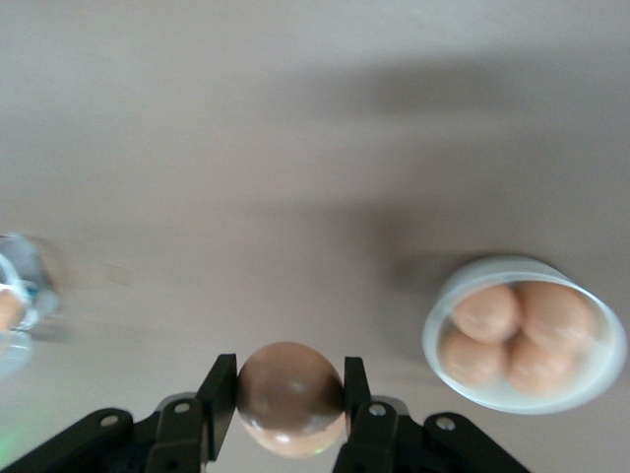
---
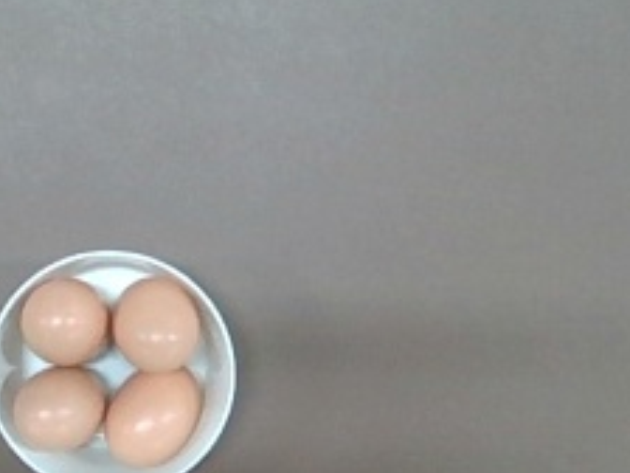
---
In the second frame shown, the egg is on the left.
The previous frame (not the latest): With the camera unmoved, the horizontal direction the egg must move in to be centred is left.
